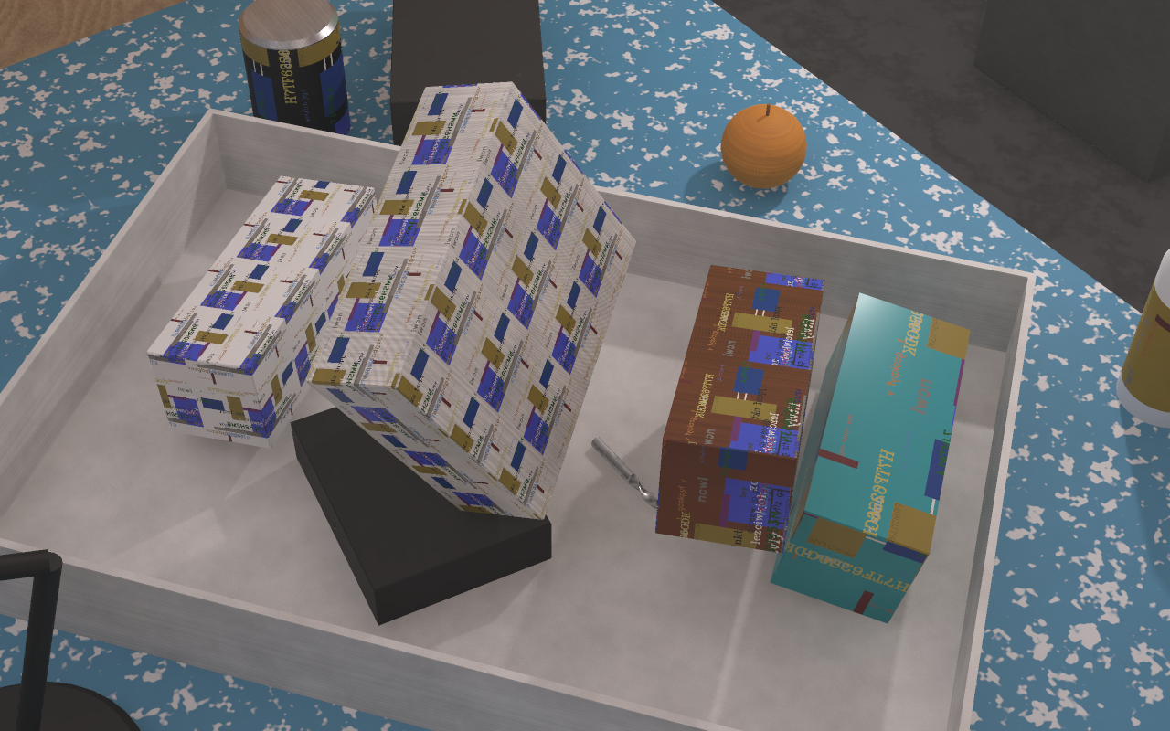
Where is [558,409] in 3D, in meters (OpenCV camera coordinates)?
(-0.015, 0.026, 0.964)

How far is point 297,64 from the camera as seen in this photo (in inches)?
47.48

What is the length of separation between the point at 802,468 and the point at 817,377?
0.11m

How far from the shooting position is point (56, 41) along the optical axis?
1365mm

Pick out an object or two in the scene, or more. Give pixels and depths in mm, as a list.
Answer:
- box (739,410): 914 mm

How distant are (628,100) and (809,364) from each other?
44.4 centimetres

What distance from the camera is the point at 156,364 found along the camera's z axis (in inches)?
39.98

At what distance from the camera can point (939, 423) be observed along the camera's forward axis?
3.243ft

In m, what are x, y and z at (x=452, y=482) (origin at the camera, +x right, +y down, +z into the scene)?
(-0.076, 0.068, 0.944)

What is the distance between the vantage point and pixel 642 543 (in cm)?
101.8

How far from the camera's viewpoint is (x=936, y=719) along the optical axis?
36.78 inches

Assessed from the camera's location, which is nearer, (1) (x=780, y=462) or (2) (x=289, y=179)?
(1) (x=780, y=462)

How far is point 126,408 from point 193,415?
0.251 ft

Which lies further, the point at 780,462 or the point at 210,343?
the point at 210,343

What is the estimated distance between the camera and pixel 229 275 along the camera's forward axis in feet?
3.50

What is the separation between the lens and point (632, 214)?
1.14m

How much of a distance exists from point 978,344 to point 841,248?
122 mm
